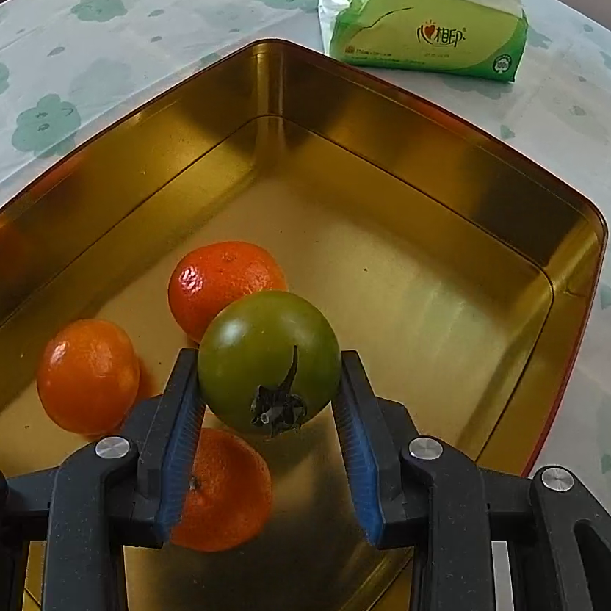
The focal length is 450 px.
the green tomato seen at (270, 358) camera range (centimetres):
10
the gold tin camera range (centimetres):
19
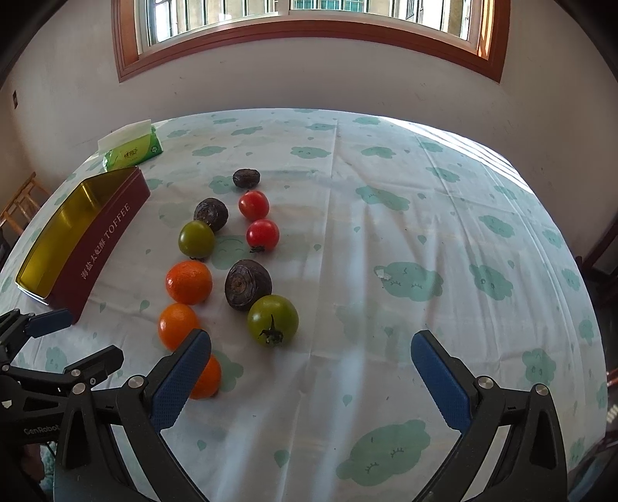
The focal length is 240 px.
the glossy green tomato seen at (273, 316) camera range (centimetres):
15
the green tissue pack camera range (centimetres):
34
